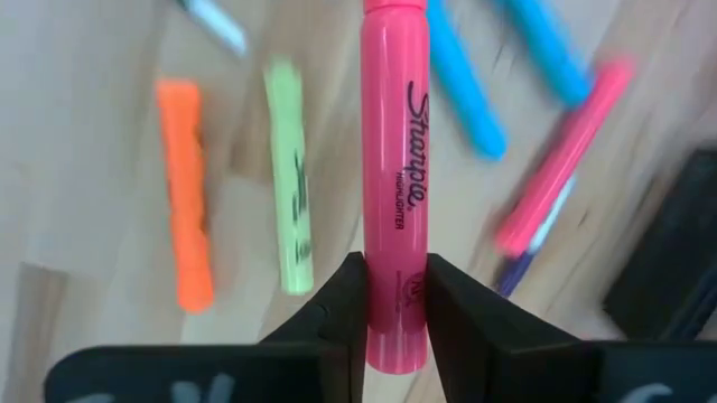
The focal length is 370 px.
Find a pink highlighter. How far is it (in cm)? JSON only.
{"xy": [394, 168], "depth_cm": 8.8}
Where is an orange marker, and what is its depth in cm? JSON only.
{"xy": [185, 202], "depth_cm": 18.0}
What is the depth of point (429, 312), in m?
0.093
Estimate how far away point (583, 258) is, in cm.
24.3
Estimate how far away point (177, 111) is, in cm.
16.6
